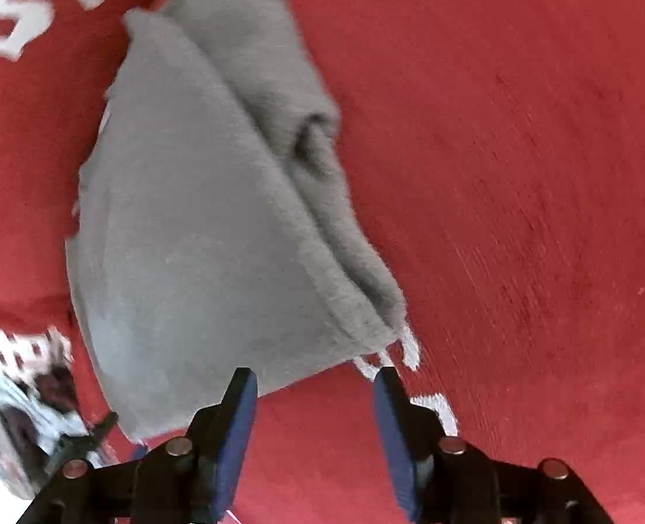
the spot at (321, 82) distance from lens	139 millimetres
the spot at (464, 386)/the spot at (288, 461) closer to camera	The spot at (464, 386)
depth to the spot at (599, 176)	85 millimetres
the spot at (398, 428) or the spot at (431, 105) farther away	The spot at (431, 105)
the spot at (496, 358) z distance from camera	116 millimetres
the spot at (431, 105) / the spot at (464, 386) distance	104 millimetres
